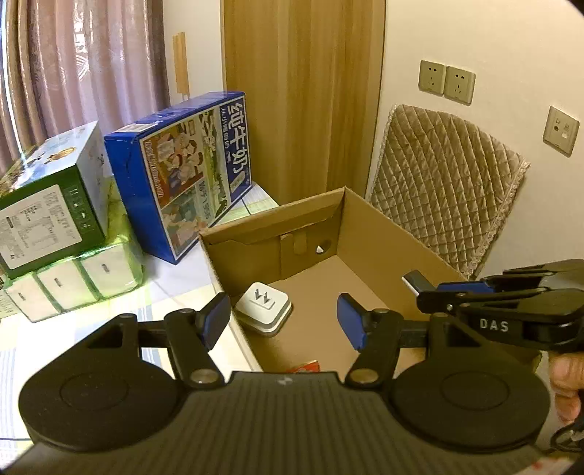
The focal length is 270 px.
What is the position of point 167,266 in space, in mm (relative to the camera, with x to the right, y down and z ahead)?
(-198, 59, 429)

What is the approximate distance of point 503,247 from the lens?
1.824 feet

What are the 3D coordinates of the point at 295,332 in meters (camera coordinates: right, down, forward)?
(0.013, 0.131, 0.338)

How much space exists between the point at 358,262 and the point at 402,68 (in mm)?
622

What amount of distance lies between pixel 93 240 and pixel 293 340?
12.11 inches

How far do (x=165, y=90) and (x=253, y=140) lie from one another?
81.5 cm

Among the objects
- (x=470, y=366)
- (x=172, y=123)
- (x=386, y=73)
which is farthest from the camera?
(x=386, y=73)

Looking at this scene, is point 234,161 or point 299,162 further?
point 299,162

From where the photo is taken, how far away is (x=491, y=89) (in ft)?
1.461

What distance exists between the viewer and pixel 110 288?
1.183 feet

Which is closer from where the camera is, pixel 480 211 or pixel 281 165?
pixel 480 211

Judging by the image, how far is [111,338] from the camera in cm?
7.5

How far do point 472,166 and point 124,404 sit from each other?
71.2cm

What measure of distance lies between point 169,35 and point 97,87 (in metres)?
0.403

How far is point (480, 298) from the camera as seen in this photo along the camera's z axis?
140 mm

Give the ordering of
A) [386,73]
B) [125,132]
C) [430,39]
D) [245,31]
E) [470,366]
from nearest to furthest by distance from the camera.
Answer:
[470,366]
[125,132]
[245,31]
[430,39]
[386,73]

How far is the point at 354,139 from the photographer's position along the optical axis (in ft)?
2.635

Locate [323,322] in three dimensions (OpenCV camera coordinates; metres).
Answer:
(0.052, 0.121, 0.351)

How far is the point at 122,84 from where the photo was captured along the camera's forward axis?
3.209ft

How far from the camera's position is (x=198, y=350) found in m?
0.072

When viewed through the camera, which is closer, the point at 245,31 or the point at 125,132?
the point at 125,132

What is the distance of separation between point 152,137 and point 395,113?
2.087 feet

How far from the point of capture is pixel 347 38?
0.581 m
